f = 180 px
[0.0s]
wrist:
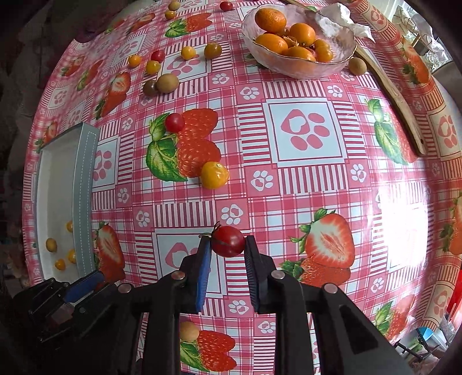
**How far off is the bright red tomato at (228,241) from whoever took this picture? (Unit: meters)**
0.114

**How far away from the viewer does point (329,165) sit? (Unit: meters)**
0.144

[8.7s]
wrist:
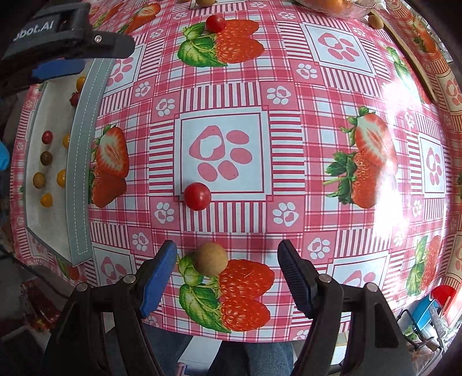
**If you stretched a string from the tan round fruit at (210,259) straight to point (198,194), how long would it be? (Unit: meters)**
0.046

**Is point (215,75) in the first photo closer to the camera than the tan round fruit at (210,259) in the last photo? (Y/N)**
N

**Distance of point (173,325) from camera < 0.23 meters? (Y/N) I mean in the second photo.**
Y

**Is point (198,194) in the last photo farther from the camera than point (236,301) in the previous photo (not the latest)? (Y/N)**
N

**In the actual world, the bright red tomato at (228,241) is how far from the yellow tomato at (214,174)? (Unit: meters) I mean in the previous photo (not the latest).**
0.057

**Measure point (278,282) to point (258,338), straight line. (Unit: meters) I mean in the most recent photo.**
0.066

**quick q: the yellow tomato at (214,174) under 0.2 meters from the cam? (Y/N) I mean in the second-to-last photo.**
Y

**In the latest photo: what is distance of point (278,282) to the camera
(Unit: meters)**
0.132

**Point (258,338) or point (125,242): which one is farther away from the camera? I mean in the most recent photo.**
point (125,242)

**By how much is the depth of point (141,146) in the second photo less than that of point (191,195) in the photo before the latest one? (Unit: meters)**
0.024

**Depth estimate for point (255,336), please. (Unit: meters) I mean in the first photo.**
0.147

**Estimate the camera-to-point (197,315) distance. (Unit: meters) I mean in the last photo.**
0.143

